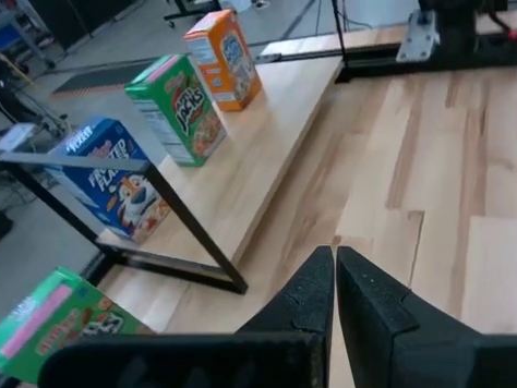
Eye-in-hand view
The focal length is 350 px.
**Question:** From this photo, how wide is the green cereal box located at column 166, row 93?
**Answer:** 0.081 m

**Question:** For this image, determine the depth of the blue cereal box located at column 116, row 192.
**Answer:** 0.353 m

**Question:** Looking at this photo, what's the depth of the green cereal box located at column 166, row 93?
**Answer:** 0.399 m

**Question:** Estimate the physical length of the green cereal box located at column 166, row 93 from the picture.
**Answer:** 0.125 m

